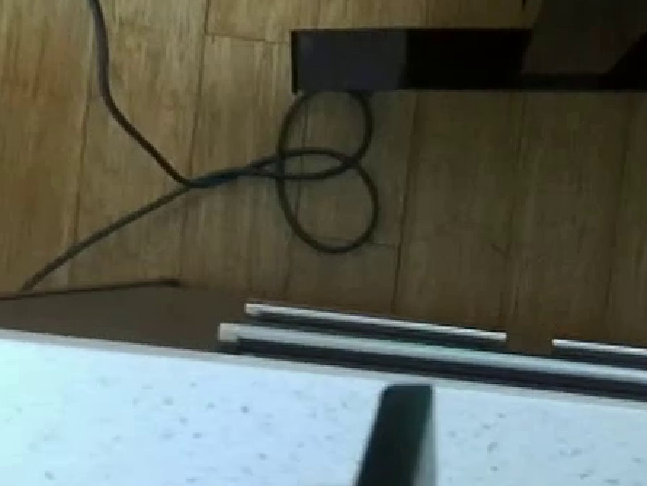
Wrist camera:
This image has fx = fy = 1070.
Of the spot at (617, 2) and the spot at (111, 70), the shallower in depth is the spot at (617, 2).
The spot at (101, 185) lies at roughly 4.7 feet from the camera.
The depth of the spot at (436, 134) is 4.5 feet.
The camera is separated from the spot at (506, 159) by 4.5 feet.
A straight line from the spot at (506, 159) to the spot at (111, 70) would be 1.7 feet long.
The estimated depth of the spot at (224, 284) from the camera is 4.7 feet.
